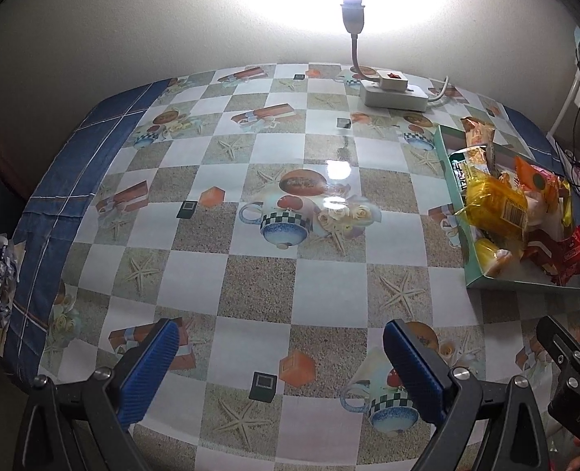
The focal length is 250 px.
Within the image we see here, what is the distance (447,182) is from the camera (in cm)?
26.7

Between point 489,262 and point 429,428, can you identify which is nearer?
point 429,428

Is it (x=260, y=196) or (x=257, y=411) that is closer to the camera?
(x=257, y=411)

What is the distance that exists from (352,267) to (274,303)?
0.077m

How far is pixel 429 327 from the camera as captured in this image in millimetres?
190

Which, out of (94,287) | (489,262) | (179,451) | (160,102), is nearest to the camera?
(179,451)

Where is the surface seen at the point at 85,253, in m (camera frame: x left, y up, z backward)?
(0.264, -0.019, -0.243)

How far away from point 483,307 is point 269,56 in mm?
570

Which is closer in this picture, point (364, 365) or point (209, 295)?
point (364, 365)

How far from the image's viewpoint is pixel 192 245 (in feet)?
0.793

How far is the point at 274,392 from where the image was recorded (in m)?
0.171

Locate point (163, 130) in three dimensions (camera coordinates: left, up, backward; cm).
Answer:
(20.5, 17.6, -34.9)

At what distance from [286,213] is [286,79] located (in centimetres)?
31.0

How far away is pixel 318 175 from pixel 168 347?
23.6 centimetres

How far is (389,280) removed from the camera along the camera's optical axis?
214mm

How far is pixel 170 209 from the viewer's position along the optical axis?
0.265m

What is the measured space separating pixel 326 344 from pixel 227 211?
16.4 cm

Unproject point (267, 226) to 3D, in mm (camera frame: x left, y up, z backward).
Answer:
(22, 9, -247)

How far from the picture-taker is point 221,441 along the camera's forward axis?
0.486 ft

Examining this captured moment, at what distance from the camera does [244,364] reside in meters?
0.183

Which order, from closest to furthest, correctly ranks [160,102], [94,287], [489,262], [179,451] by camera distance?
[179,451] → [489,262] → [94,287] → [160,102]

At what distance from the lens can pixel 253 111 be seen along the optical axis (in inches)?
13.85

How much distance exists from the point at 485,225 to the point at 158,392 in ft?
1.143
